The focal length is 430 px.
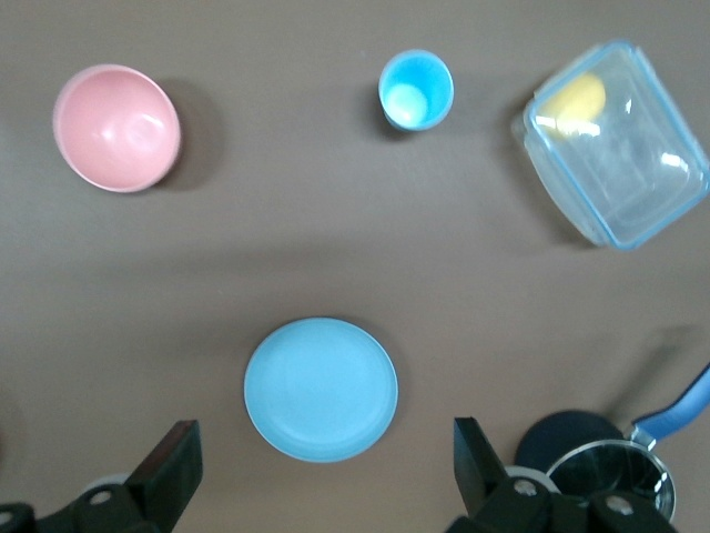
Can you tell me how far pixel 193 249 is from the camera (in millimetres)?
552

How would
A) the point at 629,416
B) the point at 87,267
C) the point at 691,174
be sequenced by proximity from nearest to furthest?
the point at 691,174 < the point at 87,267 < the point at 629,416

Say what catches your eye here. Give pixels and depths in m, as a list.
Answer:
- container [617,142]: 0.503 m

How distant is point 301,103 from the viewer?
525 mm

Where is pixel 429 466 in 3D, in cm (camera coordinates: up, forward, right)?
(-28.1, 60.5, 10.2)

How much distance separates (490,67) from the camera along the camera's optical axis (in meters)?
0.521

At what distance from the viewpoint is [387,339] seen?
574 millimetres

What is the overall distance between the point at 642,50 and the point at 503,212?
255 millimetres

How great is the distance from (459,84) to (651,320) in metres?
0.404

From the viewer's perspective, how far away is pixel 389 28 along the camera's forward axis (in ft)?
1.682

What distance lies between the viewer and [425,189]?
544 millimetres

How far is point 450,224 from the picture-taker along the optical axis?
1.808ft

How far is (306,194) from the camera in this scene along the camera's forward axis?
21.39 inches

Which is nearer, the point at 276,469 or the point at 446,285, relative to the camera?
the point at 446,285

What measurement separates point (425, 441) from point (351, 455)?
0.348 ft

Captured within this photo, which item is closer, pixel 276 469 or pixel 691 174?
pixel 691 174

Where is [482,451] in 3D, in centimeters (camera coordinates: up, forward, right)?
(-5.3, 12.3, 3.6)
